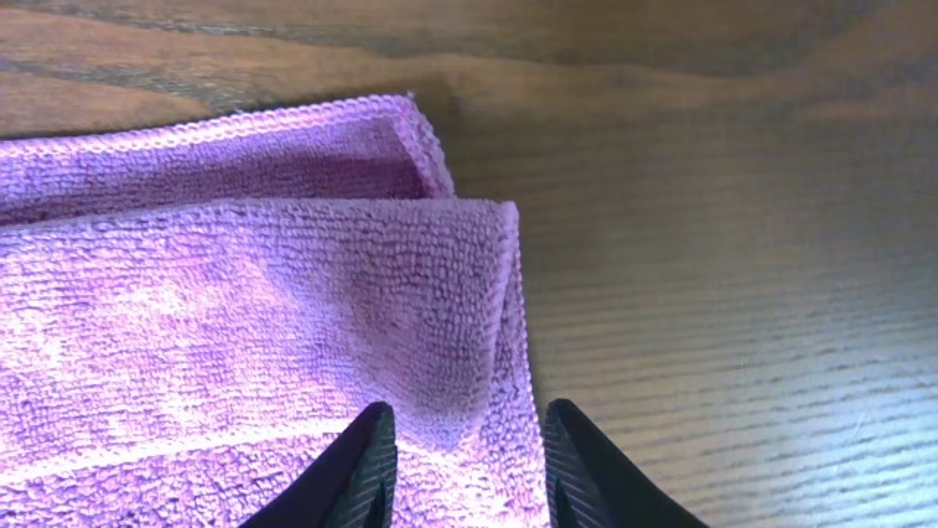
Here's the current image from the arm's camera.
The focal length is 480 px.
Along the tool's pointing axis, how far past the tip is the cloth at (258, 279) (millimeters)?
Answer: about 23 millimeters
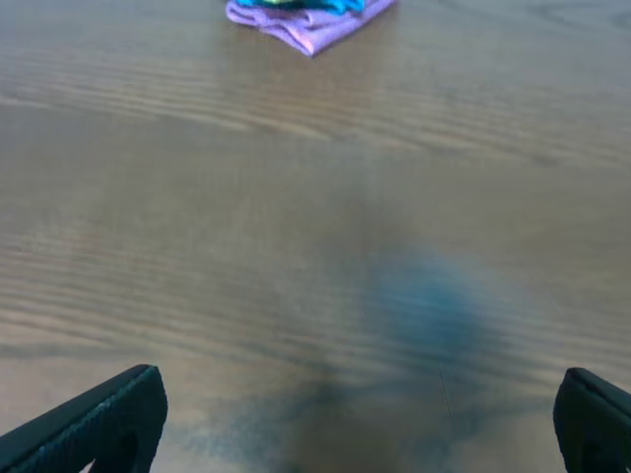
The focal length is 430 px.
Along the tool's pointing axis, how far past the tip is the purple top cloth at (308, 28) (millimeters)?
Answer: about 360 millimeters
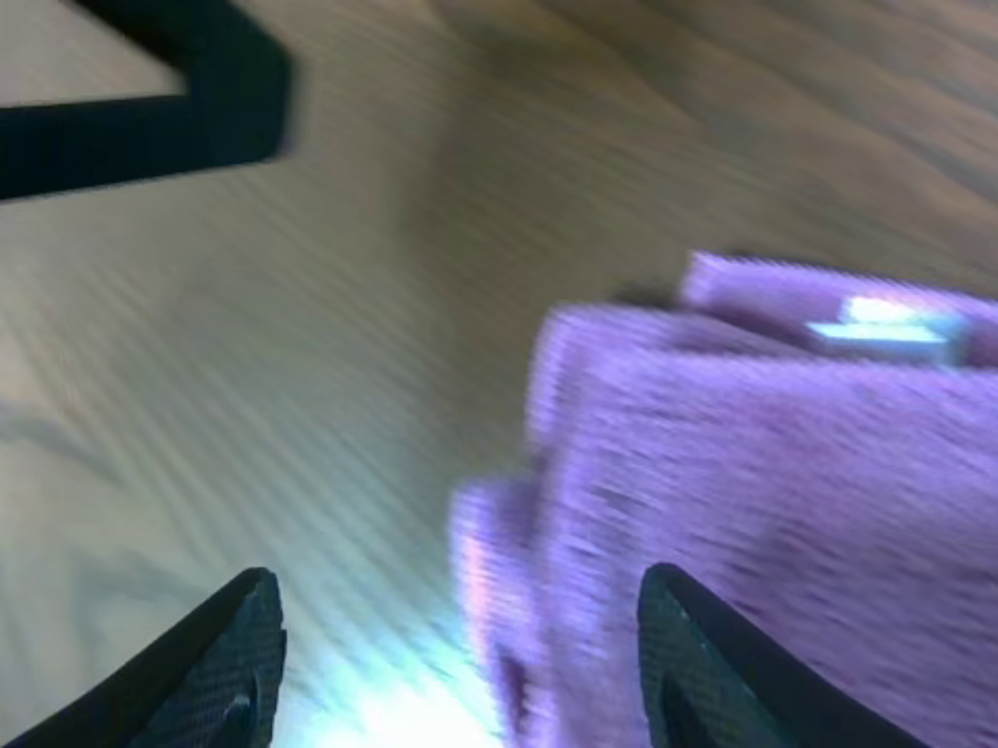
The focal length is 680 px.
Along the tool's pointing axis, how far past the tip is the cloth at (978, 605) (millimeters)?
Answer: about 20 millimeters
